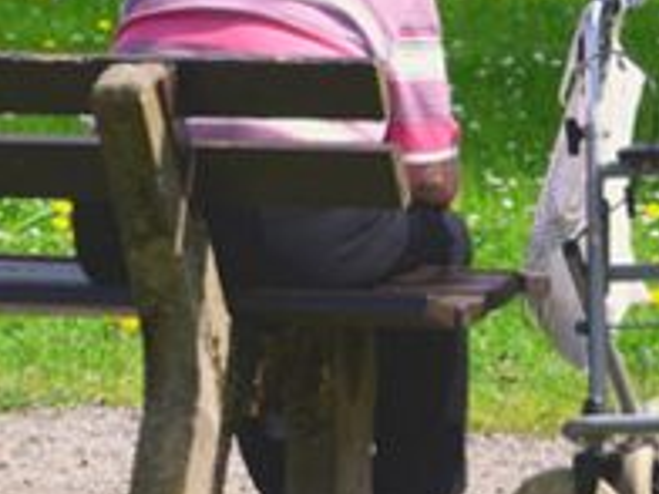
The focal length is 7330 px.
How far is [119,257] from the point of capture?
1186cm

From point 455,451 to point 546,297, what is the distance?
0.32 metres

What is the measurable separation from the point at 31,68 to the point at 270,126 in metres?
0.79

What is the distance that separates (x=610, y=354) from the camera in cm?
1161

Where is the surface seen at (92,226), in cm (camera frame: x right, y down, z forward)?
(-38, -3, 1187)

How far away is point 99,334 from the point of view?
56.5 feet

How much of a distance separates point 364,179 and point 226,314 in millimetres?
675

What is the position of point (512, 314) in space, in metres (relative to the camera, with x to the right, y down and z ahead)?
(0.44, 0.16, 17.50)

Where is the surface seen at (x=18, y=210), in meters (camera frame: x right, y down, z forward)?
(-0.84, -0.10, 19.80)

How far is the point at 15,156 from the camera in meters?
11.4

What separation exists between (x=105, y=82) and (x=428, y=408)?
5.08ft

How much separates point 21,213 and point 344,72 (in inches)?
347

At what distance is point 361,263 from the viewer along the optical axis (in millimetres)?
11775

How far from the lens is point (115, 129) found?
10986mm

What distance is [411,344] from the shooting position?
12249 millimetres

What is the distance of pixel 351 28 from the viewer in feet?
39.1

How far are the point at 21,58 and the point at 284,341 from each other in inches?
33.1

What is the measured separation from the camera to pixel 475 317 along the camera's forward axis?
37.1ft
